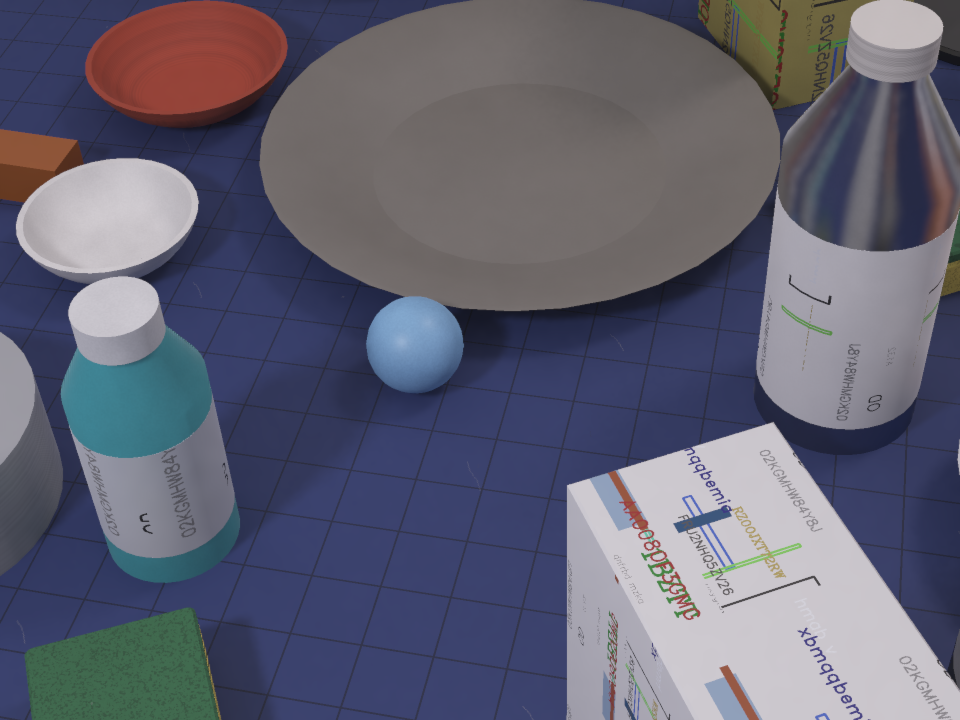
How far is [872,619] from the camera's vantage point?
0.377m

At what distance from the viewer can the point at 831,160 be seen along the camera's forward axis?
0.542 metres

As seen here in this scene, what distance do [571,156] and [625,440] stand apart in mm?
183

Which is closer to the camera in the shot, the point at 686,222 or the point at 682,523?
the point at 682,523

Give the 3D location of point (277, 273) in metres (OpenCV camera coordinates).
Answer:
(-0.092, -0.039, 0.716)

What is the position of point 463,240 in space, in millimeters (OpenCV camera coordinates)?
(-8, -54, 722)

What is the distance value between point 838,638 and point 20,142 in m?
0.519

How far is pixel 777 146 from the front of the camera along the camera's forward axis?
0.732 meters

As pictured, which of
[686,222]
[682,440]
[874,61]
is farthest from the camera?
[686,222]

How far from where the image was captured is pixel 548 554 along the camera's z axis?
59.6 centimetres

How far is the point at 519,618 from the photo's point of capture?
57.5cm

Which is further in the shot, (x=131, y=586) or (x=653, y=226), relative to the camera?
(x=653, y=226)

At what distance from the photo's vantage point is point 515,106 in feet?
2.607

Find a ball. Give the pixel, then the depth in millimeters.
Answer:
(414, 344), 631 millimeters

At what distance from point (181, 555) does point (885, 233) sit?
278 millimetres

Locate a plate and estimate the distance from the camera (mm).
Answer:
[520, 153], 767 mm

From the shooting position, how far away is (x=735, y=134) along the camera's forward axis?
2.463 ft

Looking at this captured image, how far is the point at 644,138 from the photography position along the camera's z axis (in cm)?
77.2

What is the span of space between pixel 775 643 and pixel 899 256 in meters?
0.222
